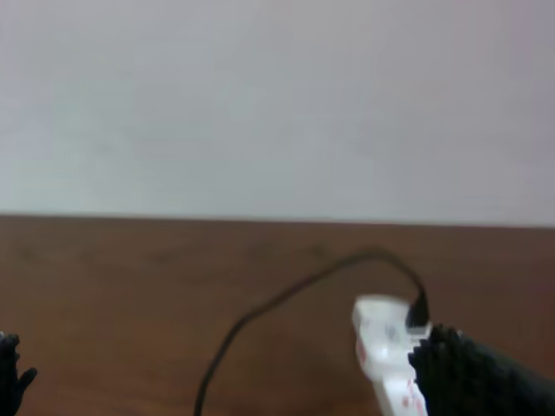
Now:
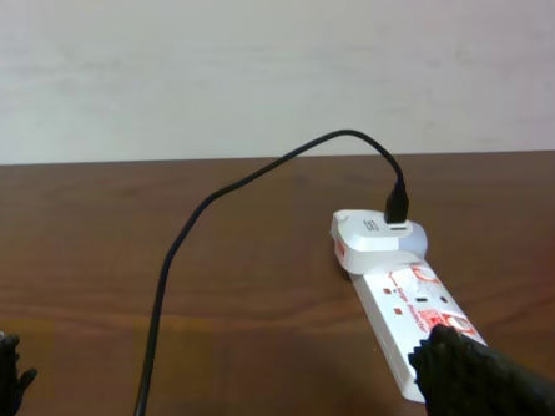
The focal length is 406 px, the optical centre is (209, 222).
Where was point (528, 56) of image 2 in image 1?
[554, 139]
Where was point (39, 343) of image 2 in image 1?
out of view
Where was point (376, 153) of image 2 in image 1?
[398, 222]
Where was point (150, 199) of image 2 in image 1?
[177, 267]
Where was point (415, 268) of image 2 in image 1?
hidden
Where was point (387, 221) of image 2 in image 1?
[408, 325]
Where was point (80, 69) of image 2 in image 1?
[115, 134]
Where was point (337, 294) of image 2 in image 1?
[357, 395]
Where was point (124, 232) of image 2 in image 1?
[153, 305]
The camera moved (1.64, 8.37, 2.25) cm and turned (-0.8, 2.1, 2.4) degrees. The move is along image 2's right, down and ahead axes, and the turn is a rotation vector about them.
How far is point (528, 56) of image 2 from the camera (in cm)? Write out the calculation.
Match in image 1: (554, 139)
Lens distortion: small
Without the rotation = (554, 139) rotated by (0.8, -2.1, -2.4) degrees = (526, 122)
Shift in y = 122 − 56 = 66 px
Pixels from centre = 122 − 222 = -100 px
Depth = (focal length × move down − pixels from centre × move ahead) ÷ shift = (406 × 8.37 − (-100) × 2.25) ÷ 66 = (3398.22 − (-225)) ÷ 66 = 3623.22 ÷ 66 = 54.9 cm
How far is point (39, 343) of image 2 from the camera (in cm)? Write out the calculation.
Match in image 1: out of view, so can't triangulate
Depth ≈ 32.4 cm
